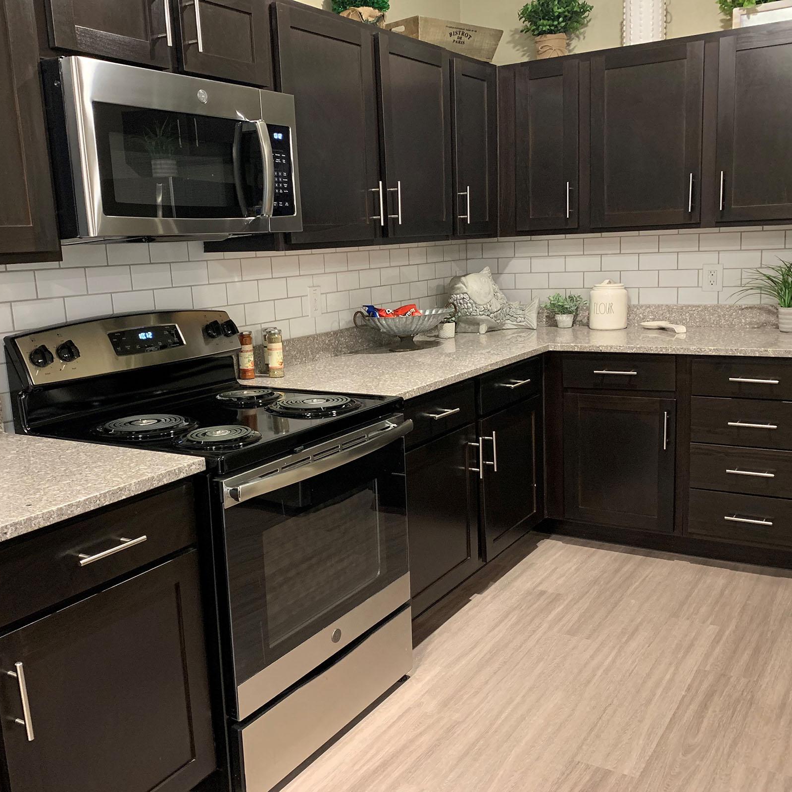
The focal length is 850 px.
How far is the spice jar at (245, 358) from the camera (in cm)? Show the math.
Endpoints: (244, 331), (247, 379)
Real size ≈ 16.5 cm
Size in the image = sqrt((247 - 244)^2 + (379 - 331)^2) = 48 px
Depth = focal length * real size / size in the image = 850 * 16.5 / 48 = 292.2 cm
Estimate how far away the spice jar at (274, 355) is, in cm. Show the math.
Endpoints: (271, 327), (275, 377)
Real size ≈ 17.6 cm
Size in the image = sqrt((275 - 271)^2 + (377 - 327)^2) = 50 px
Depth = focal length * real size / size in the image = 850 * 17.6 / 50 = 299.2 cm
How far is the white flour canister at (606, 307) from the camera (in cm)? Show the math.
Endpoints: (608, 279), (608, 330)
Real size ≈ 23.1 cm
Size in the image = 330 - 279 = 51 px
Depth = focal length * real size / size in the image = 850 * 23.1 / 51 = 385.0 cm
